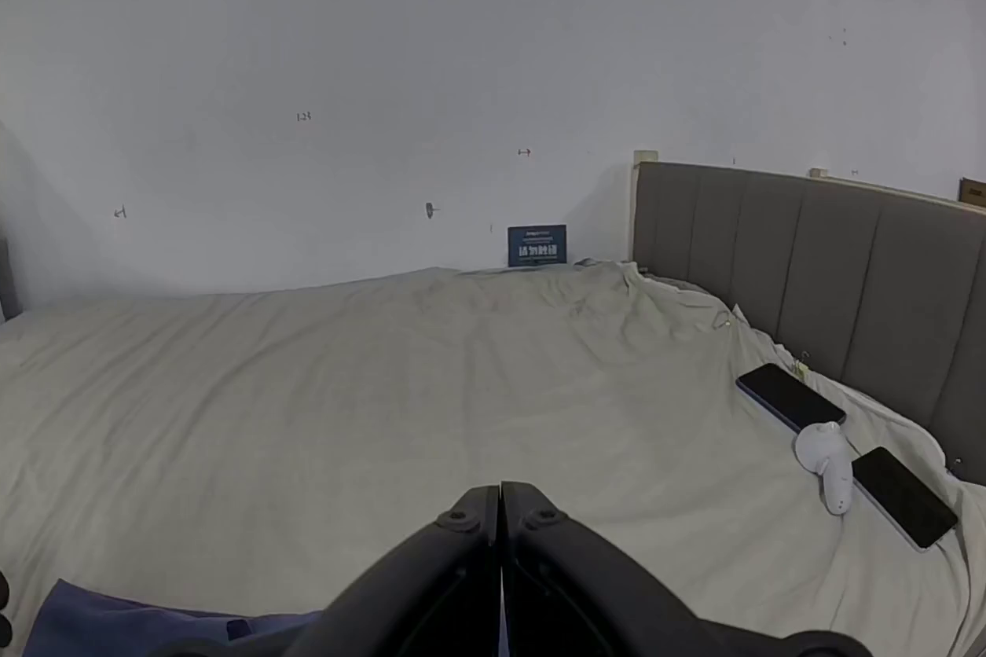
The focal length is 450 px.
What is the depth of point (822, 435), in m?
0.419
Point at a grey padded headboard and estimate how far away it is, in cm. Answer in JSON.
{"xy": [874, 258], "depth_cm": 46.5}
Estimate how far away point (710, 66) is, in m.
1.240
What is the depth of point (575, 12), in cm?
111.7
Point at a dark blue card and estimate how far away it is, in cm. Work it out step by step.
Pixel: (533, 245)
Endpoints: (508, 247), (566, 244)
Apparent span = sqrt((566 - 508)**2 + (247 - 244)**2) = 58 px
True span ~ 17.2 cm
Distance from the camera = focal length * true span / apparent span = 450 * 17.2 / 58 = 133.4 cm
